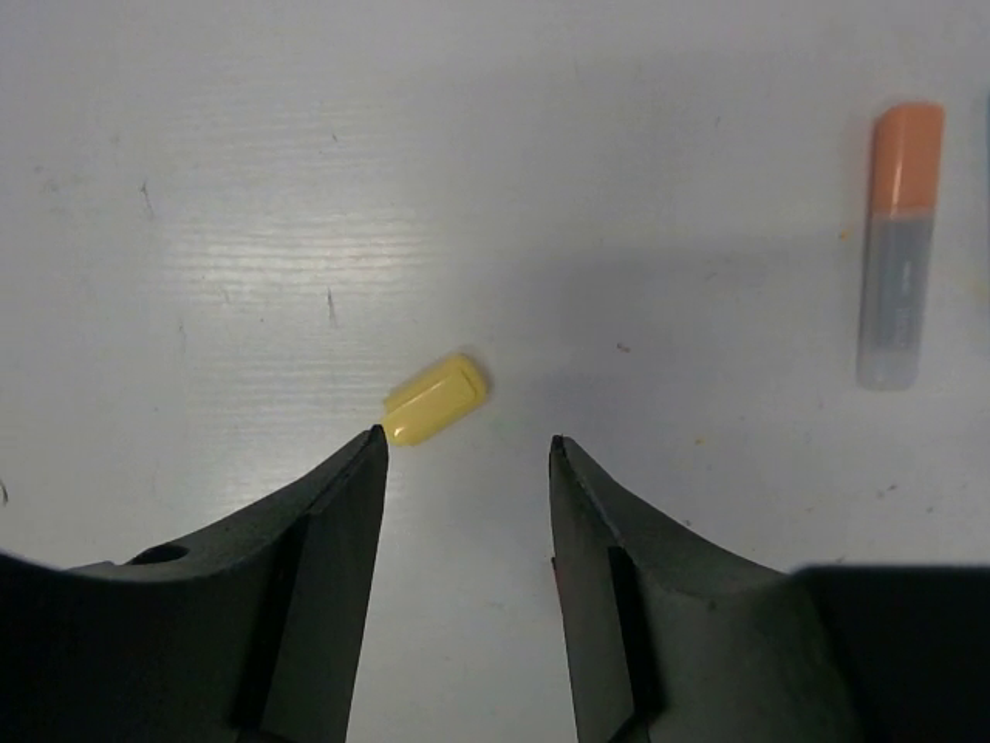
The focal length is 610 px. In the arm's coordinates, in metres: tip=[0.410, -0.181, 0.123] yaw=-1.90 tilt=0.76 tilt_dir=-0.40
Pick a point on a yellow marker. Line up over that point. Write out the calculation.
Yellow marker: at (449, 390)
Where the gripper would land: (463, 388)
Offset right in the picture: about -0.006 m
Offset up in the picture: about -0.001 m
Picture right, in the arm's axes = (cos(yaw), sin(yaw)) = (cos(-1.90), sin(-1.90)) = (-0.323, -0.946)
Picture up, in the arm's axes = (-sin(yaw), cos(yaw)) = (0.946, -0.323)
Move = offset right * picture right + offset up * picture up = -0.006 * (-0.323, -0.946) + (-0.001) * (0.946, -0.323) = (0.001, 0.006) m
New position = tip + move = (0.410, -0.181) + (0.001, 0.006) = (0.411, -0.175) m
Length of the move = sqrt(0.001^2 + 0.006^2) = 0.006 m
Lined up to begin with (within 0.02 m)? 0.006 < 0.02, so yes
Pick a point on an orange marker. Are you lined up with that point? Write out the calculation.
Orange marker: at (908, 130)
Where the gripper would land: (463, 388)
Offset right in the picture: about 0.178 m
Offset up in the picture: about 0.105 m
Picture right, in the arm's axes = (cos(yaw), sin(yaw)) = (cos(-1.90), sin(-1.90)) = (-0.323, -0.946)
Picture up, in the arm's axes = (-sin(yaw), cos(yaw)) = (0.946, -0.323)
Move = offset right * picture right + offset up * picture up = 0.178 * (-0.323, -0.946) + 0.105 * (0.946, -0.323) = (0.042, -0.202) m
New position = tip + move = (0.410, -0.181) + (0.042, -0.202) = (0.452, -0.383) m
Length of the move = sqrt(0.042^2 + (-0.202)^2) = 0.206 m
Lined up (within 0.02 m)? 0.206 >= 0.02, so no
